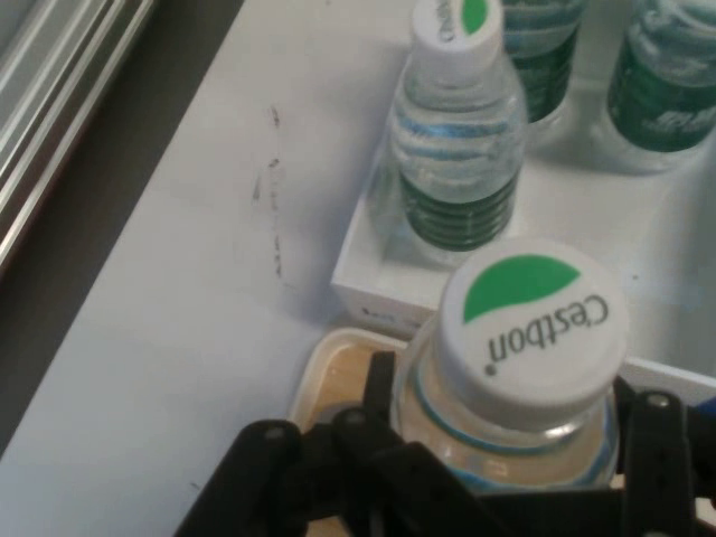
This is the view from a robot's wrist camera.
Question: How far off is the point at x=675, y=225 from whoever took this picture?
A) 38.5 centimeters
B) 18.0 centimeters
Answer: A

Question: Is the point at x=253, y=26 less than 30 centimeters away from where the picture was taken?
A) No
B) Yes
Answer: A

Question: How far is the point at x=274, y=219 from where the picture was taken?
A) 42.4 centimeters
B) 24.0 centimeters
Answer: A

Question: The point at x=675, y=225 from the point at x=431, y=414, distance?
A) 29.9 centimeters
B) 49.8 centimeters
Answer: A

